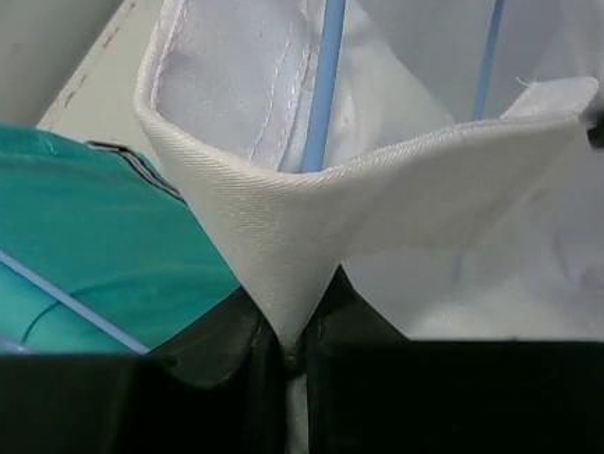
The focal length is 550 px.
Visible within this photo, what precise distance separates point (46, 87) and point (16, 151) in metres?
0.310

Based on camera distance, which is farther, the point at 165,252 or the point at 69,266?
the point at 165,252

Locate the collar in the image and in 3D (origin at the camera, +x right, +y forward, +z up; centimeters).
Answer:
(290,217), at (-0.2, 8.3, 0.2)

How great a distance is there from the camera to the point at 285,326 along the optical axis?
0.325 ft

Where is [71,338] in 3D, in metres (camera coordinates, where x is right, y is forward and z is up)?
(-0.085, 0.206, -0.041)

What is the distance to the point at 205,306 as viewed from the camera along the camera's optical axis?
0.271 metres

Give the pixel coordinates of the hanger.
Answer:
(329, 37)

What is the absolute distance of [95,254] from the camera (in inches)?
10.32

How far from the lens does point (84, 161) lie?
39.9 cm

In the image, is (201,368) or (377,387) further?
(201,368)

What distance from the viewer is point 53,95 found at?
621 mm

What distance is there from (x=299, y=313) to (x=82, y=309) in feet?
0.470

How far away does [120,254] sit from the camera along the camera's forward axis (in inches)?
10.79

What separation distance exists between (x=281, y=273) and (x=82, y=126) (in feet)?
1.765

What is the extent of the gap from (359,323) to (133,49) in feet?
1.803

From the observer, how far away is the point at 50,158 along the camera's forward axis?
0.368m

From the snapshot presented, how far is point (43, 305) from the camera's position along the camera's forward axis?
209 millimetres

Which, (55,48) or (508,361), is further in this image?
(55,48)

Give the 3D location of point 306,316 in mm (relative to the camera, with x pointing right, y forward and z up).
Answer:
(1, 101, -16)
